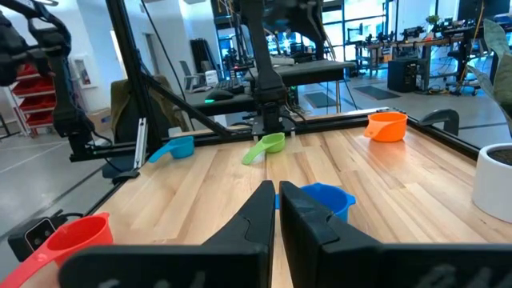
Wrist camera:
<question>If someone looked at this image through the back of the sheet, on which side of the red cup at (58, 246) would they see the blue cup at (328, 194), left or right?</question>
<answer>left</answer>
<question>Working up from the photo's lower edge, would the blue cup at (328, 194) be met sooner than the red cup at (58, 246)?</question>
<answer>no</answer>
<question>A tray lid slides in from the camera's right side. Which is hidden last: the red cup at (58, 246) or the blue cup at (328, 194)?</question>
<answer>the red cup</answer>
